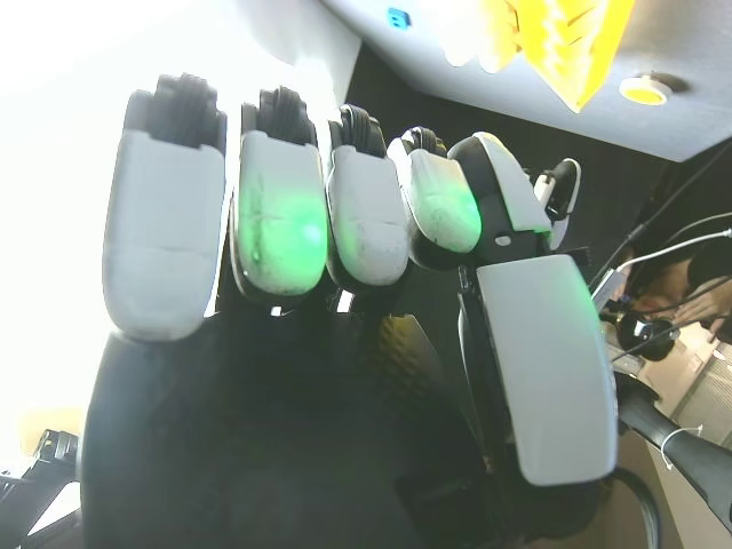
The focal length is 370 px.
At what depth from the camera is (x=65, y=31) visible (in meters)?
0.311

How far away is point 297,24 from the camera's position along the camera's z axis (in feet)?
1.699

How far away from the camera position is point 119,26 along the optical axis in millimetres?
343

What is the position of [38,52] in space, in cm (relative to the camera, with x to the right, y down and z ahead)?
(-29.7, -21.9, 30.3)

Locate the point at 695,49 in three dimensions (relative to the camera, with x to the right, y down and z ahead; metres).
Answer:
(0.331, -0.247, 0.339)

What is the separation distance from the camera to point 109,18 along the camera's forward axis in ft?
1.092

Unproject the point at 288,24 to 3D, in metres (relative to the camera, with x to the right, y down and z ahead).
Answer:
(-0.114, -0.388, 0.507)

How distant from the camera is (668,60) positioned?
37.5 cm

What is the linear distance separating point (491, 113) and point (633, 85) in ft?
1.336

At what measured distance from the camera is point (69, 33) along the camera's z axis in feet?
1.030

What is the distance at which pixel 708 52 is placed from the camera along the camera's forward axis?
0.335 m

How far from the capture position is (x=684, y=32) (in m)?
0.321

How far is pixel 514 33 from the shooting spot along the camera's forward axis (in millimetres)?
371
